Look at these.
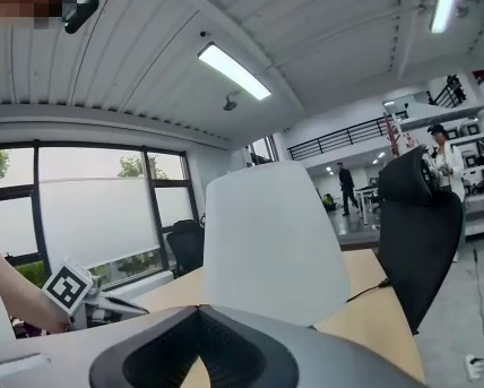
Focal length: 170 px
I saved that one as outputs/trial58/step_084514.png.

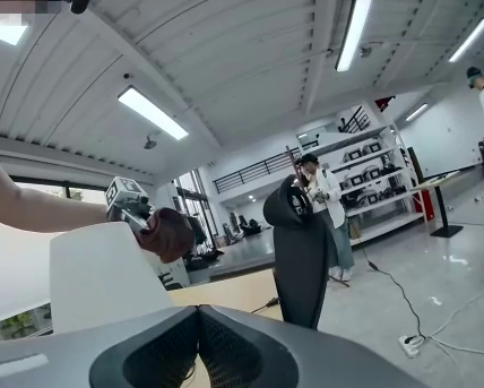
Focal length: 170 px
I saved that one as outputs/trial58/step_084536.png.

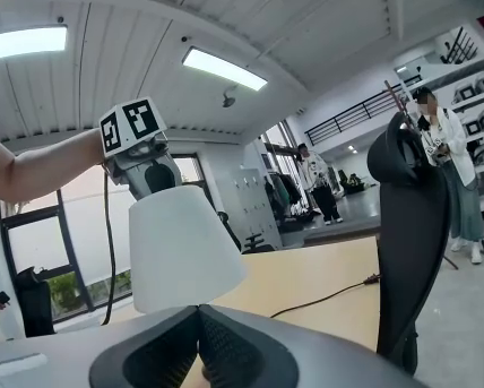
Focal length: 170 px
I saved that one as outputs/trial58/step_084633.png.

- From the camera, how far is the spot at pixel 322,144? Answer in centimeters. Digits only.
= 557.0
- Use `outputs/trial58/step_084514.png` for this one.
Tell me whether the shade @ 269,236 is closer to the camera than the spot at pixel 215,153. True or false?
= true
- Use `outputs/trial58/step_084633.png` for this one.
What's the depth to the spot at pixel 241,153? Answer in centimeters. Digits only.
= 410.7
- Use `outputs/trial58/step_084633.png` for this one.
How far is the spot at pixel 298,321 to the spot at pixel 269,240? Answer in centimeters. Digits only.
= 286.0
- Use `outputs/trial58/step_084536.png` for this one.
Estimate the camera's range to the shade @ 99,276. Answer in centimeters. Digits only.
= 15.1
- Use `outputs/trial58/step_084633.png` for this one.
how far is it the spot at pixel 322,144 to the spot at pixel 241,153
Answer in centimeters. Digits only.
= 310.3
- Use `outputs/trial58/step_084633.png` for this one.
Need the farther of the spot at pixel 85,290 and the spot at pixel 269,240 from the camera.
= spot at pixel 269,240
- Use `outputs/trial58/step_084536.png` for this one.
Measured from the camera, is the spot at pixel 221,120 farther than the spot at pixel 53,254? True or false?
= true
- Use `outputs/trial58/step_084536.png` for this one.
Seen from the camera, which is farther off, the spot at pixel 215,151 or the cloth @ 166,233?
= spot at pixel 215,151
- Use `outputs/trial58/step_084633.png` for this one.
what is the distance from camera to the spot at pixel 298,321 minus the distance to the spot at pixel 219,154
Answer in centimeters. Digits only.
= -322.7
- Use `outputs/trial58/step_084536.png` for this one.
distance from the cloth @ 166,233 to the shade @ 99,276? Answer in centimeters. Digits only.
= 13.1
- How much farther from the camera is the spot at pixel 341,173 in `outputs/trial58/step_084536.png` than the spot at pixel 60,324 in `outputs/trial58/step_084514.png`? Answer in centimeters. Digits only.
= 289.6
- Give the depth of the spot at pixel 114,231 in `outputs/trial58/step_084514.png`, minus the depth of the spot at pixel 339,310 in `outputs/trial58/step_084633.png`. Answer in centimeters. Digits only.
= 156.3
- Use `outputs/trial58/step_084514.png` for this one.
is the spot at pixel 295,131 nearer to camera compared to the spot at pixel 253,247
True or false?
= false
